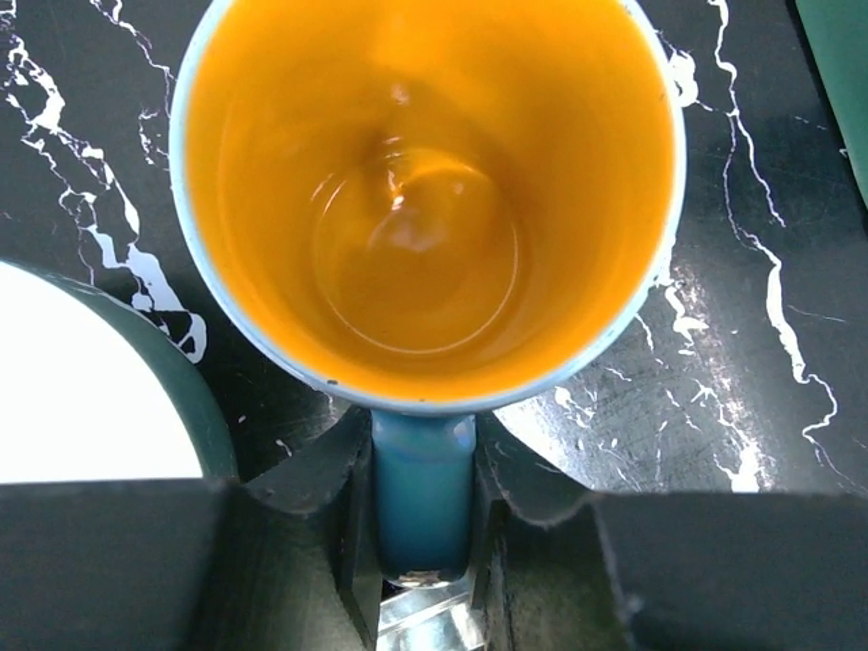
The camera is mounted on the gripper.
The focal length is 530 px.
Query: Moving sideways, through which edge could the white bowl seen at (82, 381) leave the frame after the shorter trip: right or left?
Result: Left.
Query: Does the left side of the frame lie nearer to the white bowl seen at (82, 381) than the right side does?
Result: Yes.
